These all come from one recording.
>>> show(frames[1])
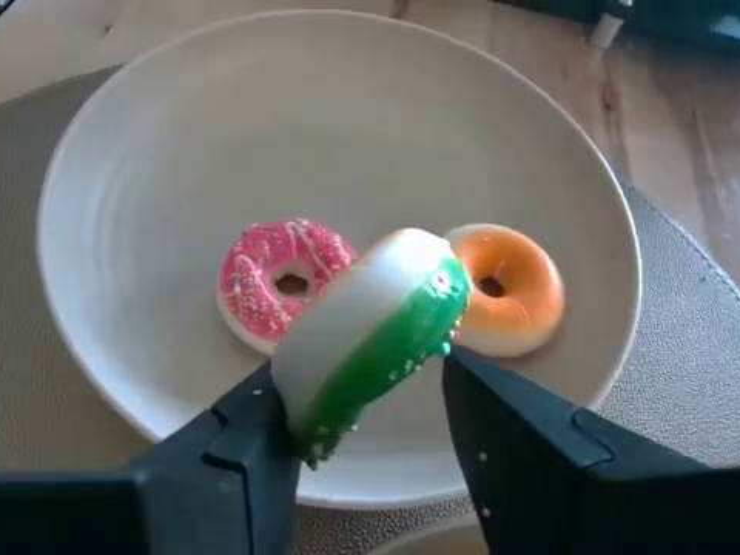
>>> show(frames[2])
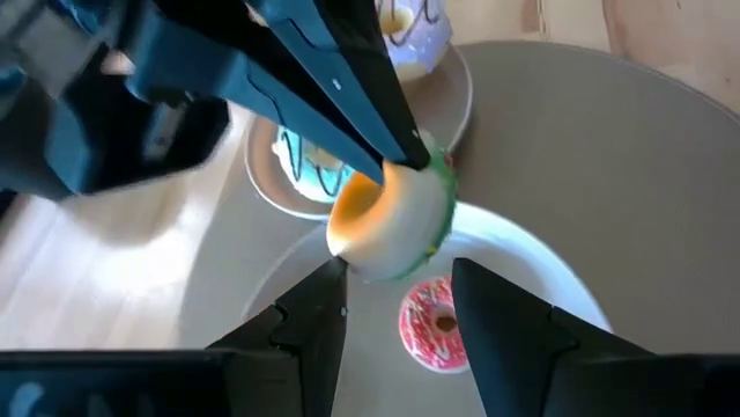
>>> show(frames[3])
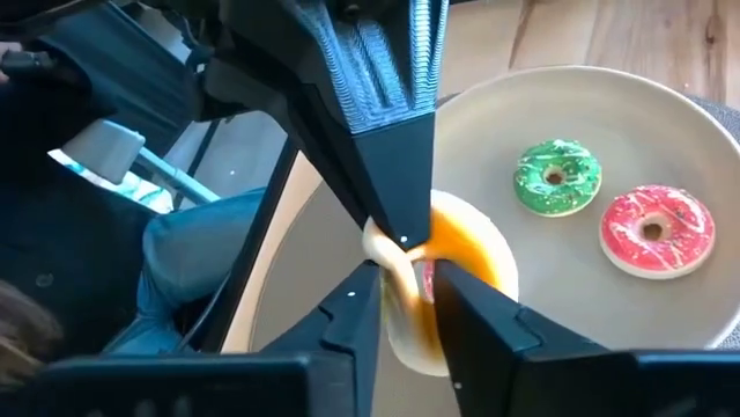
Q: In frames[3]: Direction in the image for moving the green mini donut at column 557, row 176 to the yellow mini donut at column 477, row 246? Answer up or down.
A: down
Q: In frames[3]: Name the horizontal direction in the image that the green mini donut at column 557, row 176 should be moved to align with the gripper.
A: left
